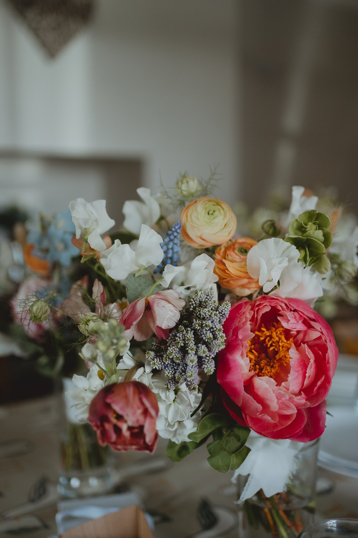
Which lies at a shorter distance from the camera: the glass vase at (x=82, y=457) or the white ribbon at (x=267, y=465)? the white ribbon
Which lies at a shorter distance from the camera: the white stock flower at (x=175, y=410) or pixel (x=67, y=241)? the white stock flower at (x=175, y=410)
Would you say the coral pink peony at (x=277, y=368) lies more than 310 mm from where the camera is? yes
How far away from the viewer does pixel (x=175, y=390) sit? 470 mm
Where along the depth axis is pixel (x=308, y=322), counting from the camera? 477 mm
